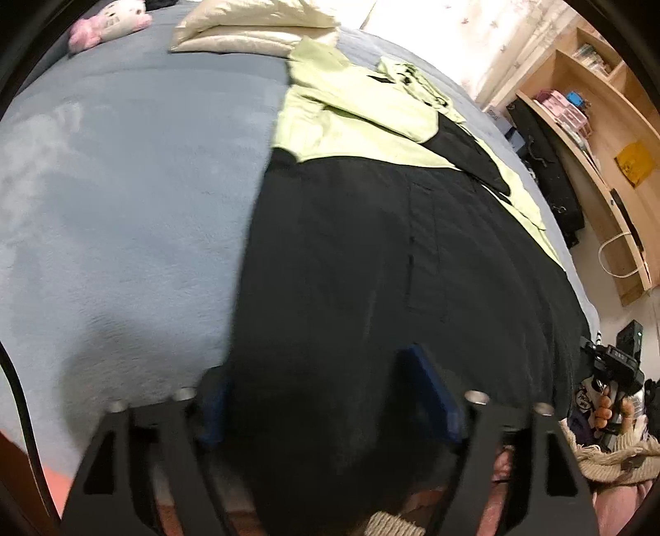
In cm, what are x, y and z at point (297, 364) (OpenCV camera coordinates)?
(-1.4, 3.7, 10.9)

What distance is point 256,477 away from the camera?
0.260 ft

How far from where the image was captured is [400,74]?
1.365ft

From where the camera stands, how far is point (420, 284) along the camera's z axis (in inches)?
6.28

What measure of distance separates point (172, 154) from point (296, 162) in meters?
0.09

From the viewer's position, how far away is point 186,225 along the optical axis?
0.395 feet

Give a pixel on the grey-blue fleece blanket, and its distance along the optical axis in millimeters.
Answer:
[124,206], 108 millimeters

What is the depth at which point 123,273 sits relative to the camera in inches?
3.69

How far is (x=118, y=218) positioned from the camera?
103 millimetres

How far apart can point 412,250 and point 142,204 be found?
6.99 inches

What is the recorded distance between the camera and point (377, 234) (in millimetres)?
163

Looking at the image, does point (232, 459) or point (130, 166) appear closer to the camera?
point (232, 459)

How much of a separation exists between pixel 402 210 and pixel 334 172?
6.0cm

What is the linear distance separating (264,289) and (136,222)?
0.08m

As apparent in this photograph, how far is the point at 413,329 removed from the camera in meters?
0.14

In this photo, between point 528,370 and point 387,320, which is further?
point 528,370

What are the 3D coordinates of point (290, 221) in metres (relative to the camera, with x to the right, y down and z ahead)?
(-0.022, -0.034, 0.143)

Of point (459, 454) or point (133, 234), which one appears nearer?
point (459, 454)
